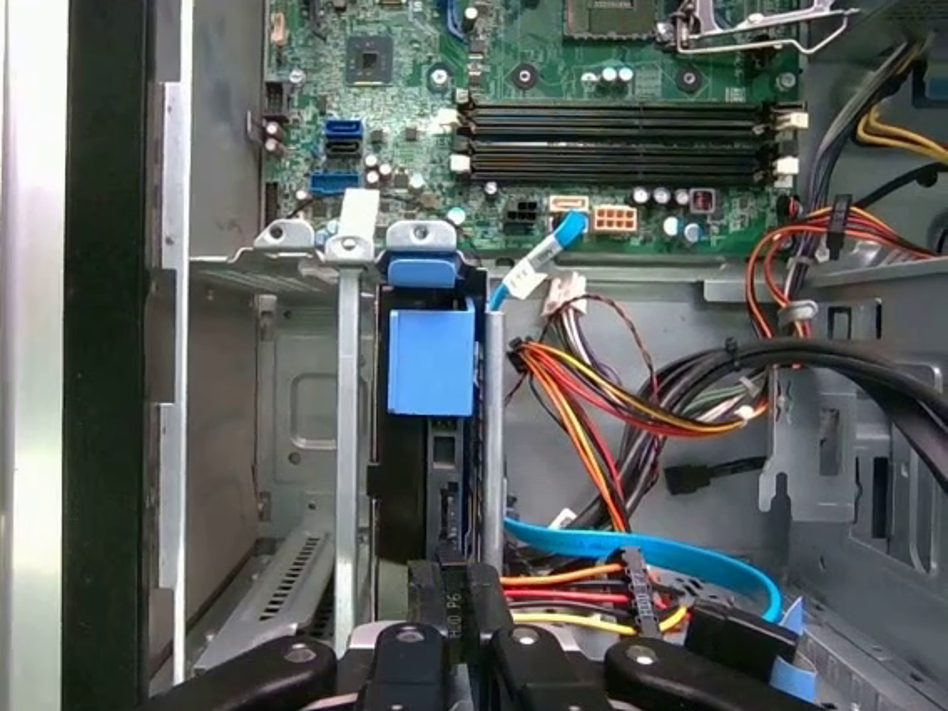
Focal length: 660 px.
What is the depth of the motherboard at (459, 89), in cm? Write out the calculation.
Physical size: about 24.3 cm
Edges: (266, 88), (800, 91)
Size in pixels = sqrt((800 - 266)^2 + (91 - 88)^2) = 534 px
Depth = focal length * physical size / size in pixels = 660 * 24.3 / 534 = 30.0 cm
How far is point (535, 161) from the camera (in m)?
0.297
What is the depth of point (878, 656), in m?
0.233
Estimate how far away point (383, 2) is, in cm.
30.2
